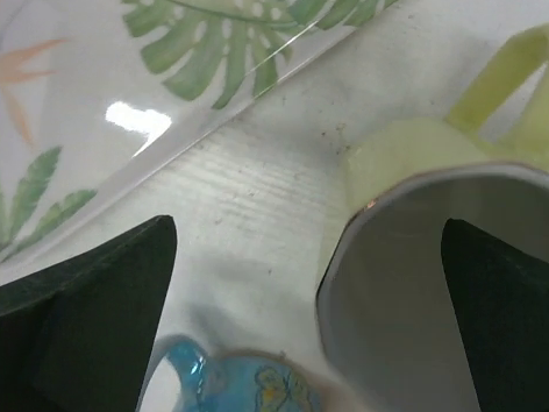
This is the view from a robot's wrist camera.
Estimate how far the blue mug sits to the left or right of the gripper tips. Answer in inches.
Left 1.3 inches.
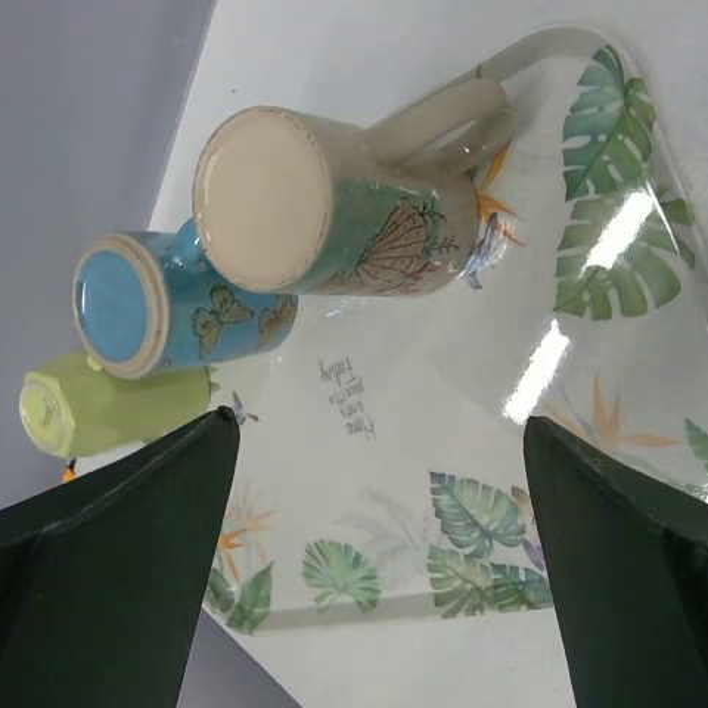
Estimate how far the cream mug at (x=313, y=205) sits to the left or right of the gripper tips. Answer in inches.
Left 1.1 inches.
